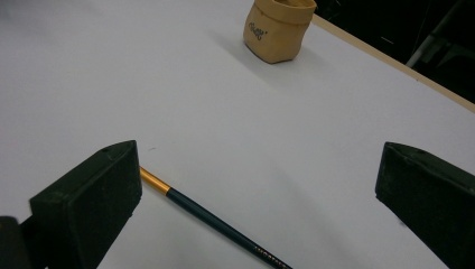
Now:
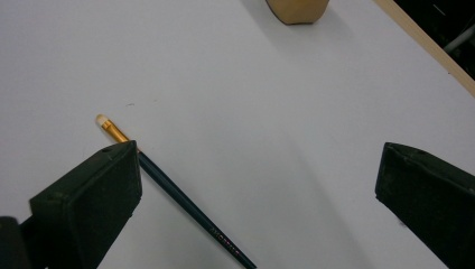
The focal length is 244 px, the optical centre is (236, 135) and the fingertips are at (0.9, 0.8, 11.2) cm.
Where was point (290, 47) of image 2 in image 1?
[279, 81]
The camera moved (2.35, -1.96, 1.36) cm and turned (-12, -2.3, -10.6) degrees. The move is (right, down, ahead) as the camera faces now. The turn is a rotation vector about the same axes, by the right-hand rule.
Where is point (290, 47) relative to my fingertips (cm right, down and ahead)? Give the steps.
In image 1: (279, 81)
Lens distortion: small
With the camera's turn undone = (279, 81) rotated by (12, 2.3, 10.6) degrees = (307, 34)
Parallax in x = 307 - 290 = 17 px
Pixels from centre = 307 - 236 = 71 px
Depth = (focal length × move right - pixels from centre × move ahead) / parallax = (244 × 2.35 - 71 × 1.36) / 17 = (573.4 - 96.56) / 17 = 476.84 / 17 = 28.0 cm
Right of the camera = (x - centre x) × depth / focal length = (290 - 236) × 28.0 / 244 = 6.2 cm
Down from the camera = (y - centre y) × depth / focal length = (47 - 135) × 28.0 / 244 = -10.1 cm
Offset = (right, down, depth) - fingertips = (6.2, -10.1, 28.0) - (0.9, 0.8, 11.2) = (5.3, -10.9, 16.8) cm
Is that point where the fingertips would close? no
